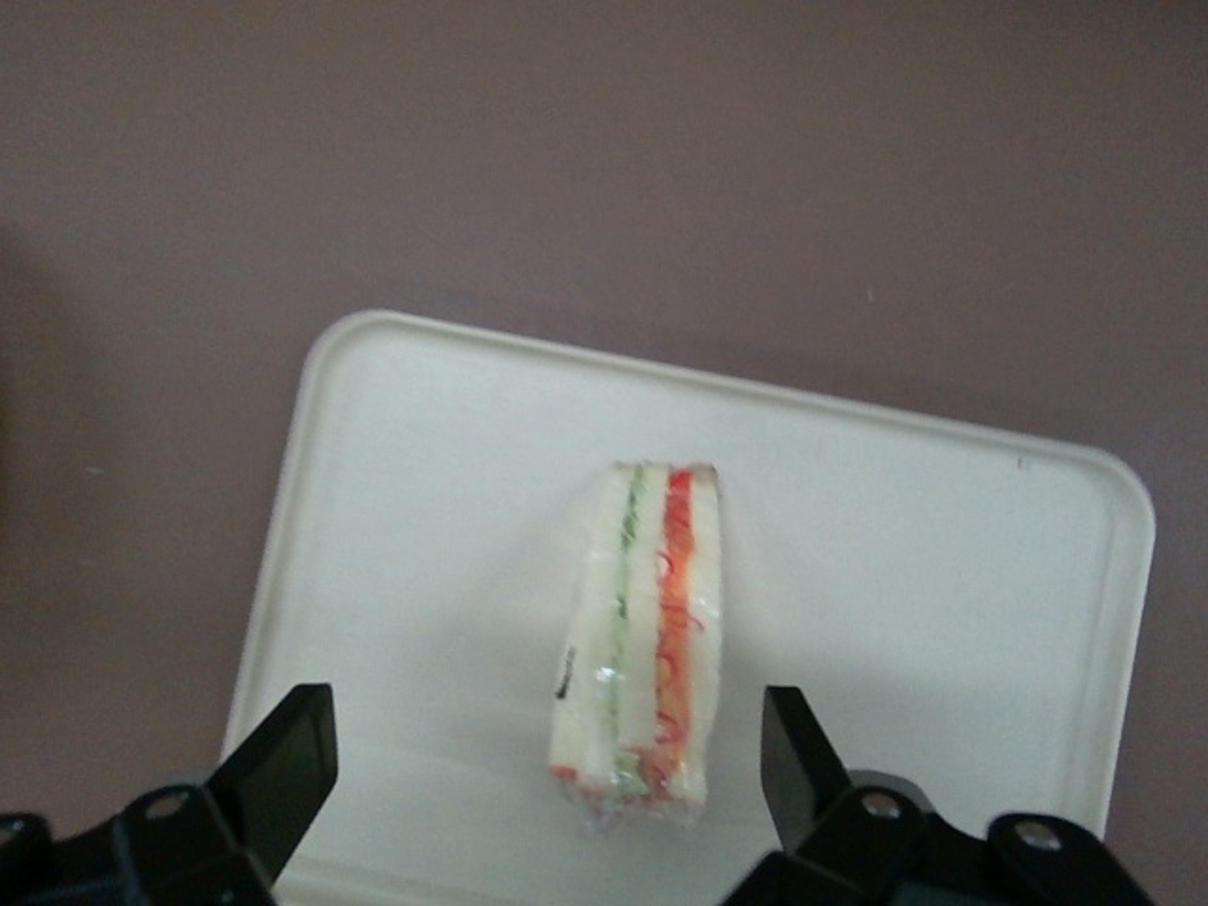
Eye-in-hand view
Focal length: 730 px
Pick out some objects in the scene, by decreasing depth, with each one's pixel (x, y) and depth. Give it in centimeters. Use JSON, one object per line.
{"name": "white plastic tray", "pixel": [957, 606], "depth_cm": 32.2}
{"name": "wrapped sandwich", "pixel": [637, 687], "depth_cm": 26.9}

